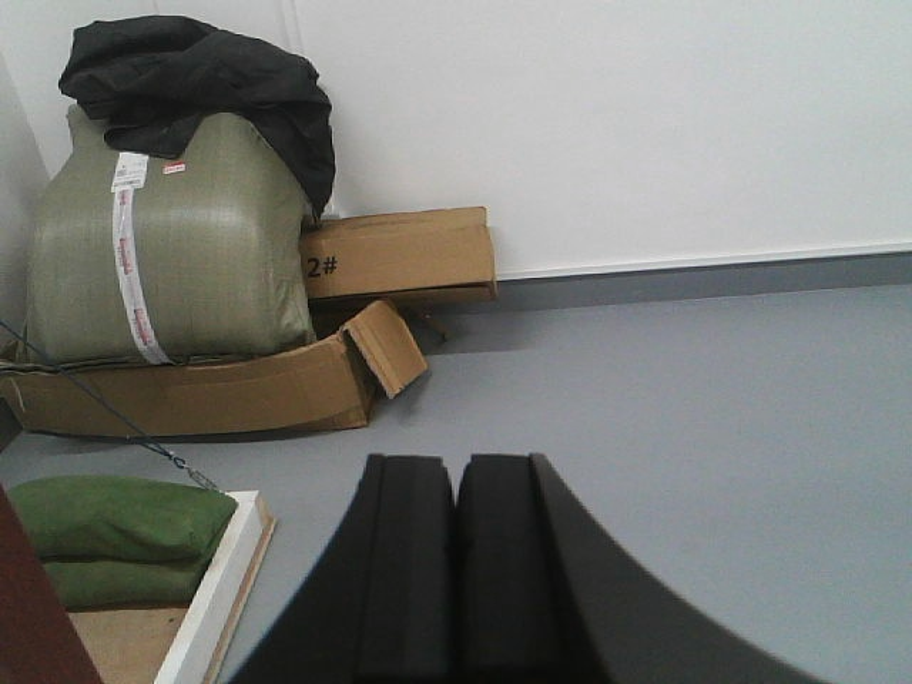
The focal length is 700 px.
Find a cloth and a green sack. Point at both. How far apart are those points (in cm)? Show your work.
Cloth: pixel (150, 74), depth ≈ 156.2 cm
Green sack: pixel (77, 516), depth ≈ 121.6 cm
Difference in the image plane ≈ 87.5 cm
Depth difference = 156.2 - 121.6 = 34.6 cm
Distance = sqrt(difference in the image plane^2 + depth difference^2) = sqrt(87.5^2 + 34.6^2) = 94.1 cm
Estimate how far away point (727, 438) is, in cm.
150.2
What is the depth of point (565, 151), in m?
1.89
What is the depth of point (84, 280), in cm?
150.5
